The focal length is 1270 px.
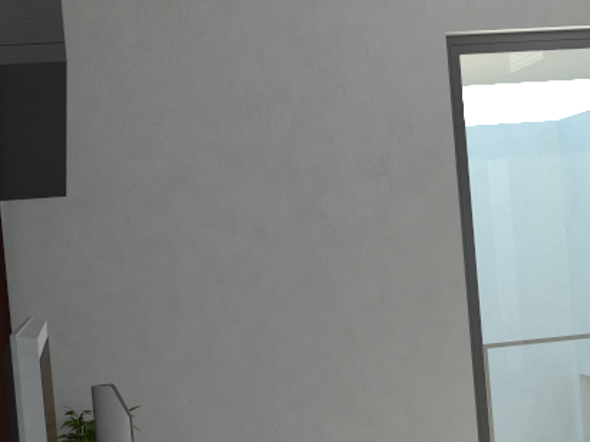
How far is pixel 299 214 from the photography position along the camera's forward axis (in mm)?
6316

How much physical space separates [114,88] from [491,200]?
2002 mm

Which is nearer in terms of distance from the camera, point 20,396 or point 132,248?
point 20,396

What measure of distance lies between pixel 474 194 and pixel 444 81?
1.99 feet

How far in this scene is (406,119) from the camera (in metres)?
6.43

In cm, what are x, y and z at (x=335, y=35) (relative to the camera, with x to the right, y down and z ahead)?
(20, -92, 639)

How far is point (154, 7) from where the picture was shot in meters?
6.24

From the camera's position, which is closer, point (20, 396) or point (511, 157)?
point (20, 396)

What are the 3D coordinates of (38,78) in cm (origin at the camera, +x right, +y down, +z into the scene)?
(-46, -26, 234)

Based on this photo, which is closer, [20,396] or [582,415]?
[20,396]

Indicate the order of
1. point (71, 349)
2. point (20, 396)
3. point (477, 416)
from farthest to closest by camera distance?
point (477, 416) > point (71, 349) > point (20, 396)

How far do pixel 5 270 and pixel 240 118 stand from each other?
1.34 meters

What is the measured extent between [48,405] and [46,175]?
1.35 metres

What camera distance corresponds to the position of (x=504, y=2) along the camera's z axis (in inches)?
258

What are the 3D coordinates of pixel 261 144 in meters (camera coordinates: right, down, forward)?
(-0.16, -0.37, 6.30)

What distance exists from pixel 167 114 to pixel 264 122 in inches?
18.8

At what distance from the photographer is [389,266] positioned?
20.9ft

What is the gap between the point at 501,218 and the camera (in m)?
6.60

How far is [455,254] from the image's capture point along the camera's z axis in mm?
6446

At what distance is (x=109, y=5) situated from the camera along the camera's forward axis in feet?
20.3

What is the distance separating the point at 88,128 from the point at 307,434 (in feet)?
6.00

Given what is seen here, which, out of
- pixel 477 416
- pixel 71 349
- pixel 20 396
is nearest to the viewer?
pixel 20 396

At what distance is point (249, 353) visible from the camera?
6239 mm
